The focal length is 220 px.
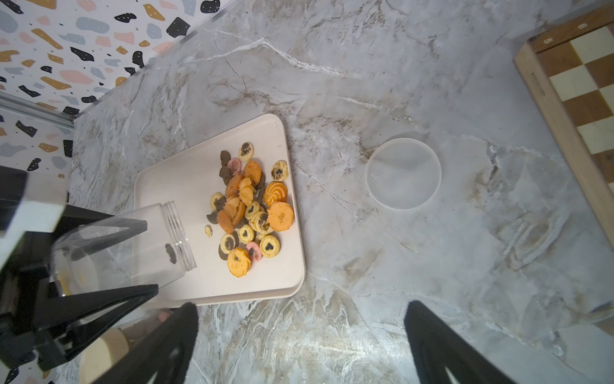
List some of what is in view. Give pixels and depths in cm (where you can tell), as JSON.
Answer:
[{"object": "cookies", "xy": [252, 205], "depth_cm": 34.0}, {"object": "beige lid", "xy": [99, 352], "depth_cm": 29.1}, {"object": "chessboard", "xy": [581, 84]}, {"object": "clear plastic jar", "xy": [126, 245]}, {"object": "cream tray", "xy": [172, 186], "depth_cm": 44.1}, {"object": "clear lid", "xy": [404, 173]}]

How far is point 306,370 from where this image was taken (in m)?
0.29

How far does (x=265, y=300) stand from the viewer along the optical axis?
327 mm

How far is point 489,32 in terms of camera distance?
256 mm

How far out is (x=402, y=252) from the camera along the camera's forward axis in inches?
10.27

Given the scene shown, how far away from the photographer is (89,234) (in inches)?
7.79

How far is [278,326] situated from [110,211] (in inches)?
19.99

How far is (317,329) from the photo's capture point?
0.951 feet

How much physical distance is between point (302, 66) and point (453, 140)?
248mm

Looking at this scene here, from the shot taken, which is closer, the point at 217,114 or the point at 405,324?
the point at 405,324

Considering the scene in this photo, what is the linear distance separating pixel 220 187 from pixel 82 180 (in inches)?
20.56

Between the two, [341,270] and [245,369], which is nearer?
[341,270]

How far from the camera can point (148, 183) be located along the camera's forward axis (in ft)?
1.56

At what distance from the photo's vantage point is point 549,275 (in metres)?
0.21

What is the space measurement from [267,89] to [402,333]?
39.0 centimetres

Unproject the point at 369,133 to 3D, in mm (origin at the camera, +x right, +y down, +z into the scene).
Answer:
(92, -74, 297)

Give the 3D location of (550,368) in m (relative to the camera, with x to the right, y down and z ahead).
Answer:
(0.230, 0.154, 0.199)
